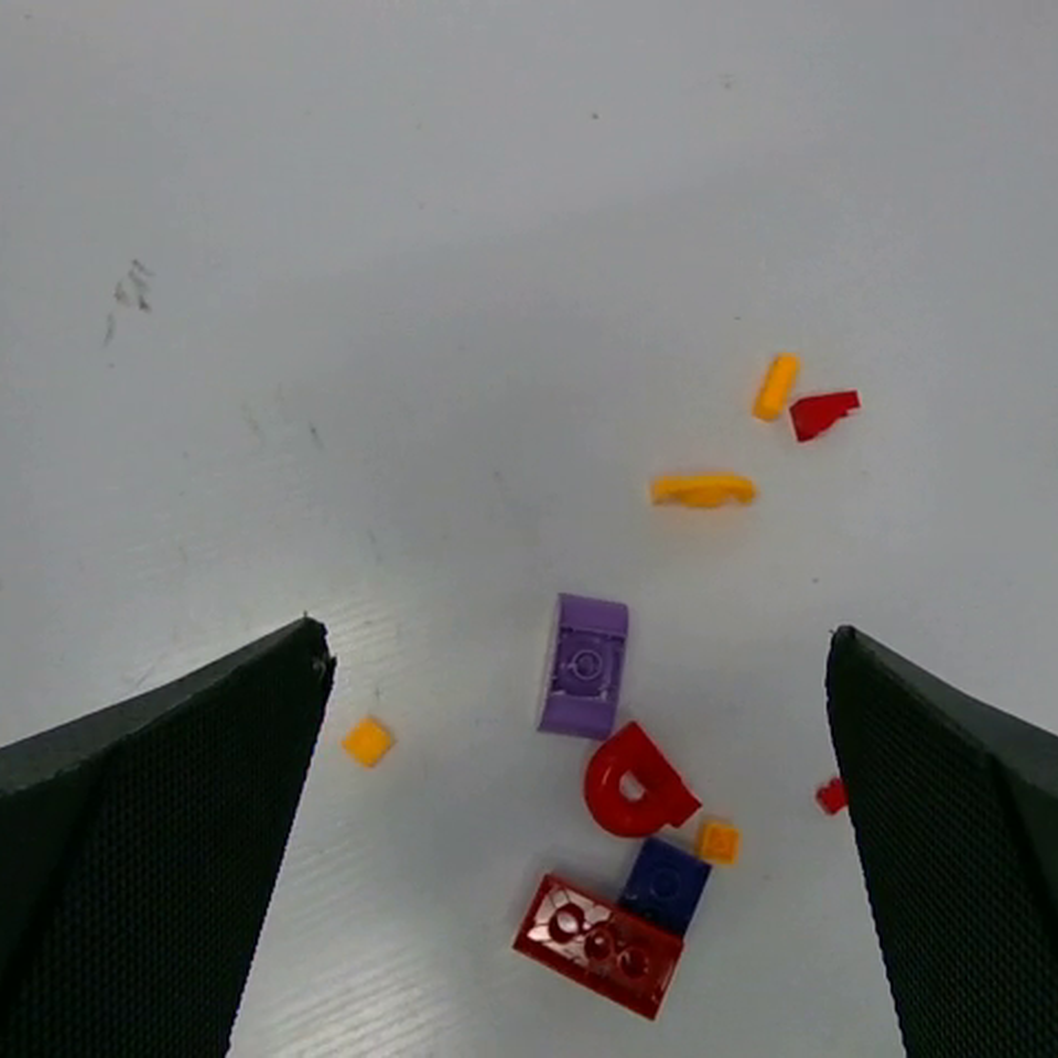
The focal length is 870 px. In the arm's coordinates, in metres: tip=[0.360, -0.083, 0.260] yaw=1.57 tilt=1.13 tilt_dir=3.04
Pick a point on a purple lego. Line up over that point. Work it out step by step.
Purple lego: at (594, 627)
Going straight down, the gripper lands at: (486, 703)
Error right in the picture: about 0.044 m
Error up in the picture: about 0.033 m
Picture right, in the arm's axes = (cos(yaw), sin(yaw)) = (cos(1.57), sin(1.57)) = (0.001, 1.000)
Picture up, in the arm's axes = (-sin(yaw), cos(yaw)) = (-1.000, 0.001)
Move = error right * picture right + error up * picture up = 0.044 * (0.001, 1.000) + 0.033 * (-1.000, 0.001) = (-0.033, 0.044) m
New position = tip + move = (0.360, -0.083) + (-0.033, 0.044) = (0.327, -0.039) m
Distance to move = sqrt((-0.033)^2 + 0.044^2) = 0.055 m
Lined up to begin with (within 0.02 m)? 0.055 >= 0.02, so no
